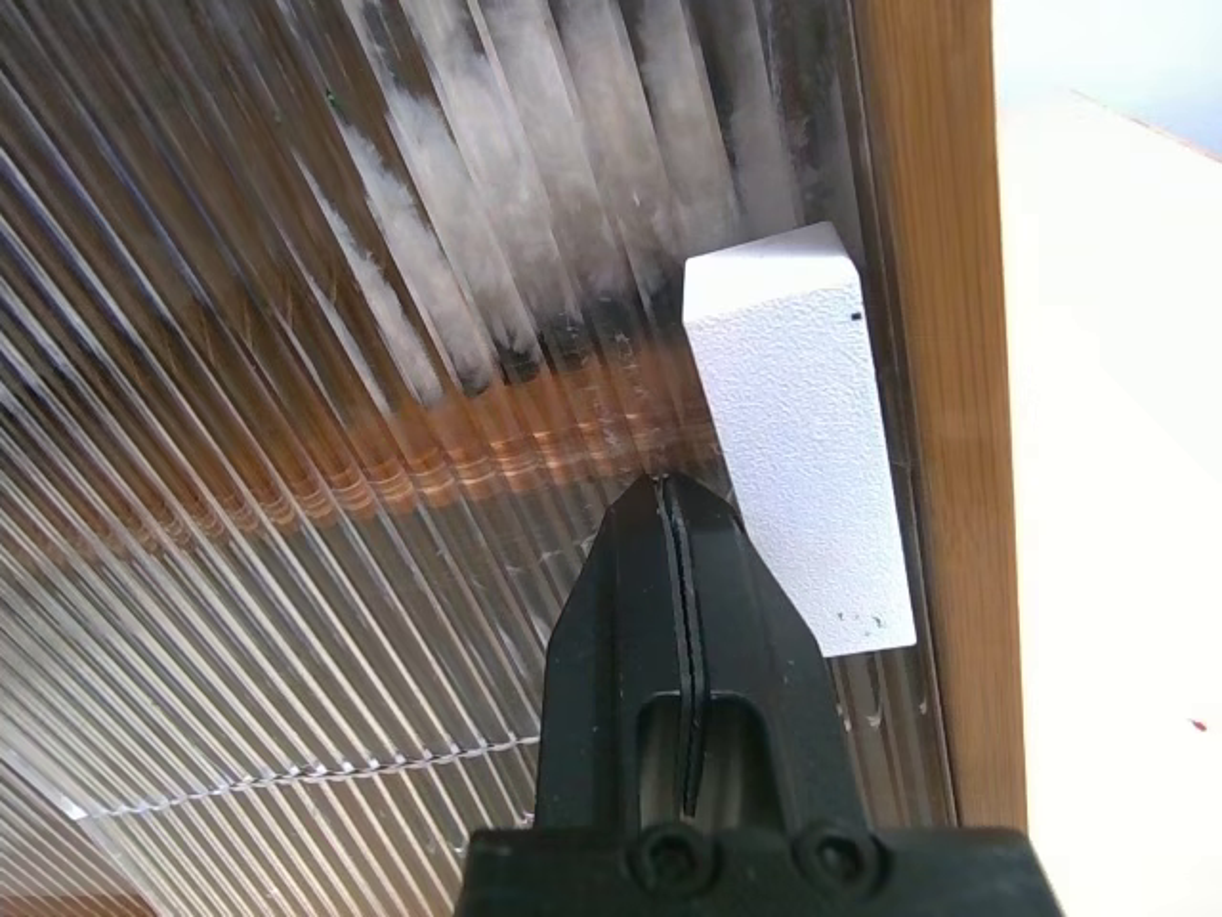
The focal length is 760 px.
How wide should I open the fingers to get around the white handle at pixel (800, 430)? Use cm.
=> 1.8 centimetres
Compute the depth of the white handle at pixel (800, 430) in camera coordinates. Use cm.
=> 8.6 centimetres
